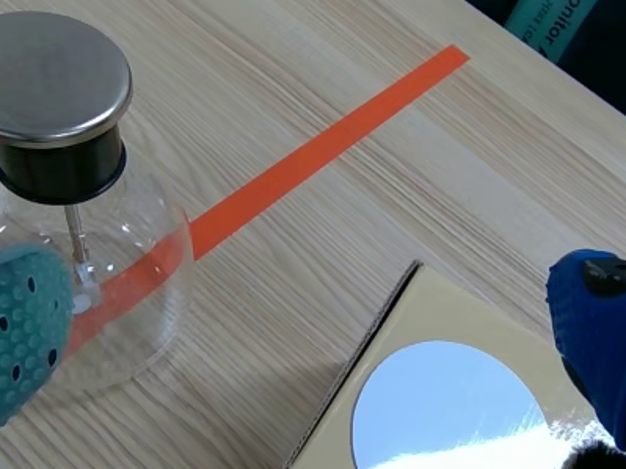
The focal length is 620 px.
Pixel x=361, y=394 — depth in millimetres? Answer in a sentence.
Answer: The depth is 199 mm.
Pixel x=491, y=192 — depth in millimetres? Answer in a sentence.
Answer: The depth is 405 mm.
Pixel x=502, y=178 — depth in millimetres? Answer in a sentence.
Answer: The depth is 415 mm.
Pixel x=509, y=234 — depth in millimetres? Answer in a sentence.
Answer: The depth is 388 mm.
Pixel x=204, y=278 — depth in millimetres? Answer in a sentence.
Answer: The depth is 332 mm.
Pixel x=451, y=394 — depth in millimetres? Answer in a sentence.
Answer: The depth is 203 mm.
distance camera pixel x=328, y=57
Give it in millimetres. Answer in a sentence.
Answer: That's 449 mm.
